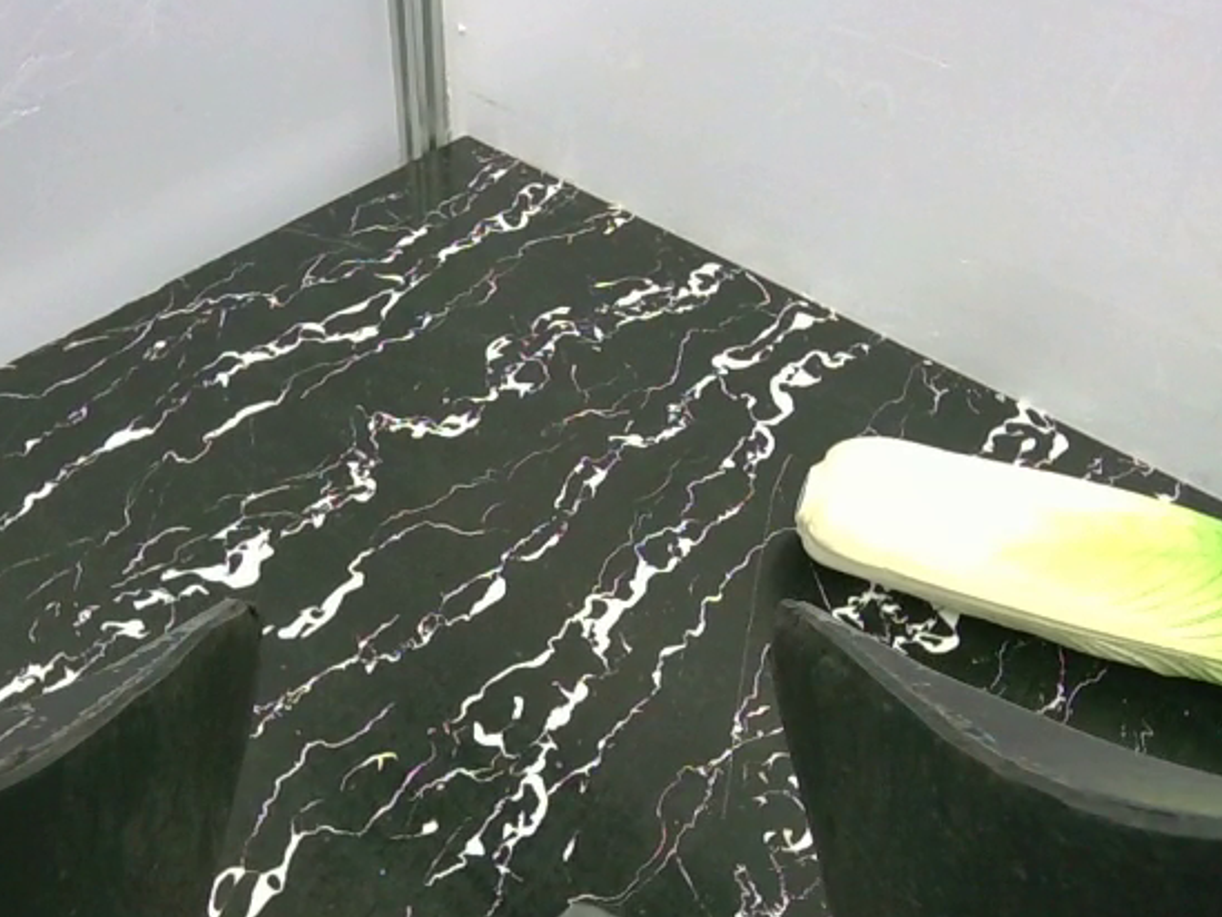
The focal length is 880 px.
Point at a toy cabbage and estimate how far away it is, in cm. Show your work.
Location: (1022, 541)
Edges: (1006, 626), (1046, 473)
Span in the image = √((1046 − 1006)² + (626 − 473)²) = 158 px
Actual span ≈ 7.5 cm
Depth = focal length × actual span ÷ span in the image = 880 × 7.5 ÷ 158 = 41.8 cm
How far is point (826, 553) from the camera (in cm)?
43.0
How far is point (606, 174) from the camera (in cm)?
68.0
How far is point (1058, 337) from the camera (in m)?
0.517
